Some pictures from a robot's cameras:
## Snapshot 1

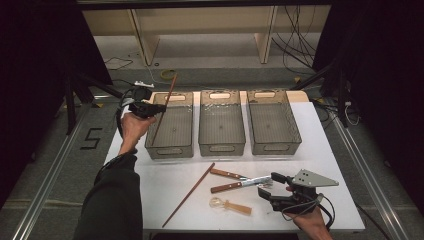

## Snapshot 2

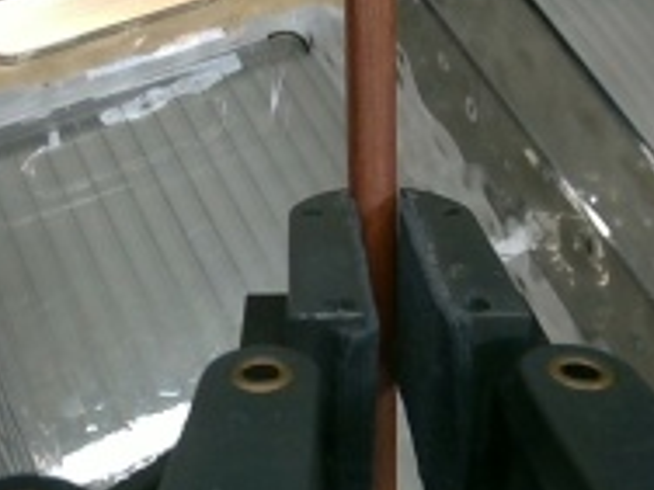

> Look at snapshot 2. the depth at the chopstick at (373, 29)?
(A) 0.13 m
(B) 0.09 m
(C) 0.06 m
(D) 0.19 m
(B) 0.09 m
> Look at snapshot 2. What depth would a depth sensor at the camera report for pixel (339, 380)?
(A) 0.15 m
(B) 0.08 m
(B) 0.08 m
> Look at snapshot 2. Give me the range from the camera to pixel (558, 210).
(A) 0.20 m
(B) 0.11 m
(A) 0.20 m
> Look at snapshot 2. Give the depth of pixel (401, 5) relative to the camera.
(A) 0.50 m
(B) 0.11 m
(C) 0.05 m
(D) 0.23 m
(D) 0.23 m
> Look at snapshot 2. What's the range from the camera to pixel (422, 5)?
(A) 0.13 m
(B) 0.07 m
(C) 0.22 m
(C) 0.22 m
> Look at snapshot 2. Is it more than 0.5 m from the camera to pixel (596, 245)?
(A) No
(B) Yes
(A) No
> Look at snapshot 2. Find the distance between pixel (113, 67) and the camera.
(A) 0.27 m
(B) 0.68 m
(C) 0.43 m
(A) 0.27 m
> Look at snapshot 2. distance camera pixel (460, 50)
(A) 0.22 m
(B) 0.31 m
(A) 0.22 m
